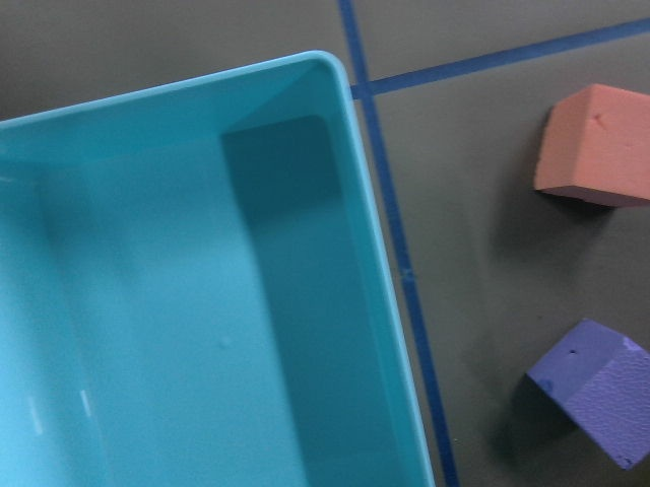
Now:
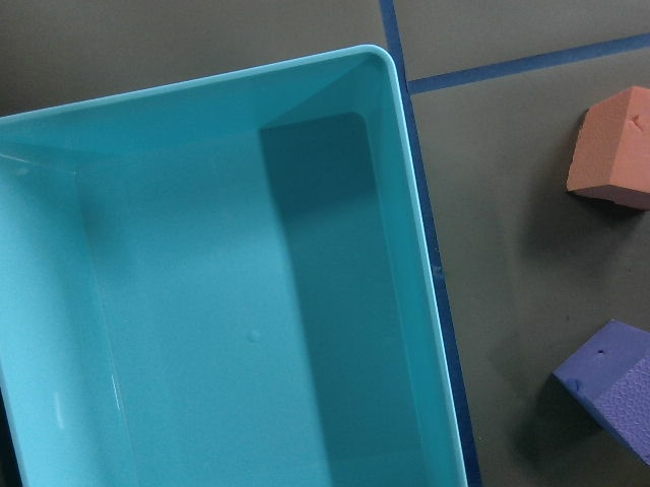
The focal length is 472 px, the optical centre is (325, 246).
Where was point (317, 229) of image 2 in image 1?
[284, 234]
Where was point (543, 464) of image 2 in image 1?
[519, 465]
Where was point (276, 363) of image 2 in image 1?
[247, 370]
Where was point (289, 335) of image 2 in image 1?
[259, 341]
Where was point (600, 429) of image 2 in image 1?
[576, 429]
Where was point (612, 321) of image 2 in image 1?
[585, 319]
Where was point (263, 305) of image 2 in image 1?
[232, 312]
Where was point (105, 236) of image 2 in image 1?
[71, 247]
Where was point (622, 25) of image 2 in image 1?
[587, 20]
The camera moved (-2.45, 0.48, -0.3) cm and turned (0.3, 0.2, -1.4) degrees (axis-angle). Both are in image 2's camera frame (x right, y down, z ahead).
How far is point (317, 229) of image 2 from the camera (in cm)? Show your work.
Same point in image 1: (284, 234)
Lens distortion: small
Corrected for the turn = (284, 234) rotated by (-0.3, -0.2, 1.4) degrees = (283, 235)
Parallax in x = 283 − 317 = -34 px
Pixels from centre = 283 − 325 = -42 px
Depth = (focal length × move right − pixels from centre × move ahead) / parallax = (472 × (-2.45) − (-42) × (-0.3)) / (-34) = (-1156.4 − 12.6) / (-34) = -1169 / (-34) = 34.4 cm
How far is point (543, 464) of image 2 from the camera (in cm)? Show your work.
Same point in image 1: (519, 465)
Lens distortion: small
Corrected for the turn = (519, 465) rotated by (-0.3, -0.2, 1.4) degrees = (512, 472)
Parallax in x = 512 − 543 = -31 px
Pixels from centre = 512 − 325 = 187 px
Depth = (focal length × move right − pixels from centre × move ahead) / parallax = (472 × (-2.45) − 187 × (-0.3)) / (-31) = (-1156.4 − (-56.1)) / (-31) = -1100.3 / (-31) = 35.5 cm
